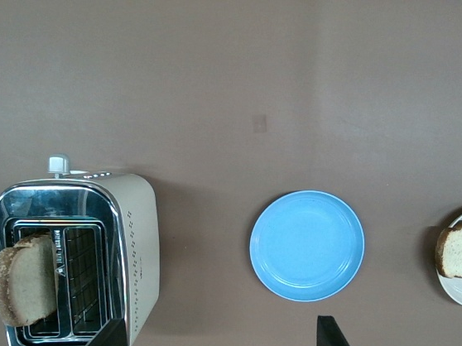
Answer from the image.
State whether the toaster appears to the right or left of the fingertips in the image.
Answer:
left
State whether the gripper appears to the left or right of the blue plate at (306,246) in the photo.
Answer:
left
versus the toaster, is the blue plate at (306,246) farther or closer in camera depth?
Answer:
farther
